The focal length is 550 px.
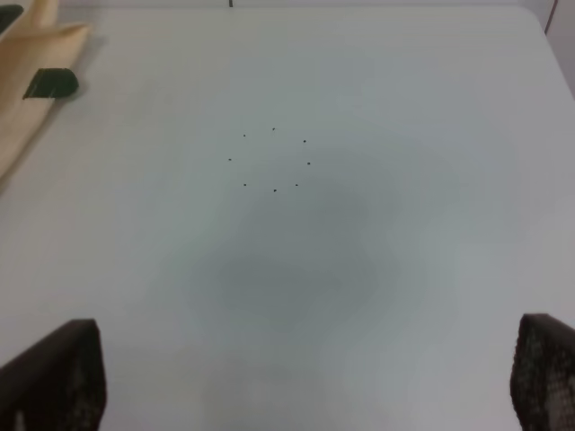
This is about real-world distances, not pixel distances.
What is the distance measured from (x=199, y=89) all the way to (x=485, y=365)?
411 millimetres

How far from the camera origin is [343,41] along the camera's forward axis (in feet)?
2.220

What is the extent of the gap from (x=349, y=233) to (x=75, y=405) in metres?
0.362

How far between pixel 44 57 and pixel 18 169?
0.174 m

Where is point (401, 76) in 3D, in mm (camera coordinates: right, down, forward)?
(126, -158, 622)

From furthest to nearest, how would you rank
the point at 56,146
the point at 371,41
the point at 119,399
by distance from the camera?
the point at 371,41, the point at 56,146, the point at 119,399

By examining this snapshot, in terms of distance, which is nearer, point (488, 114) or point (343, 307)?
point (343, 307)

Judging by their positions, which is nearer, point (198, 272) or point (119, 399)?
point (119, 399)

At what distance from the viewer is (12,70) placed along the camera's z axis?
1.956 feet

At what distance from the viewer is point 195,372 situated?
379mm

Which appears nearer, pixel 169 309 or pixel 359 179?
pixel 169 309

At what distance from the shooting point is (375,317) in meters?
0.407

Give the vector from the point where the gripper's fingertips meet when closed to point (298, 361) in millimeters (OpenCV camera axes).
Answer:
(4, 71, 263)

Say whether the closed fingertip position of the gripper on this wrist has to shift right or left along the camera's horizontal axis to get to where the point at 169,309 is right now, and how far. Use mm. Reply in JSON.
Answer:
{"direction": "left", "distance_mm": 93}

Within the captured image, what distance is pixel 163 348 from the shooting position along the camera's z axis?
0.392 metres

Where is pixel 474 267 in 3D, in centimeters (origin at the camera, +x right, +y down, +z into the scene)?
(14.7, 4.0, 43.6)

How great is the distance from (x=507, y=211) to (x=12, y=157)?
461 mm

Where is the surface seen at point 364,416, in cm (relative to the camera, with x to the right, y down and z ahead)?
(4.8, 12.9, 35.6)

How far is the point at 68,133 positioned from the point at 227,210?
0.203m

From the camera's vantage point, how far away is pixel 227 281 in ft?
1.414

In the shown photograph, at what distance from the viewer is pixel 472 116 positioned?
0.569 m

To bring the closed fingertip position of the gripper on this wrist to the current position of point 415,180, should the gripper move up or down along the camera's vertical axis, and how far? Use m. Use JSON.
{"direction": "up", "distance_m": 0.063}

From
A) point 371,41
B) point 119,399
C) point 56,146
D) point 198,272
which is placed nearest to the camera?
point 119,399

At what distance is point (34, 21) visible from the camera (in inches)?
25.17

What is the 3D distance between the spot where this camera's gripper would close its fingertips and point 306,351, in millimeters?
276

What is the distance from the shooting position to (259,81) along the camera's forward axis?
2.039 ft

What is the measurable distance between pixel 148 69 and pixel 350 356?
42.4cm
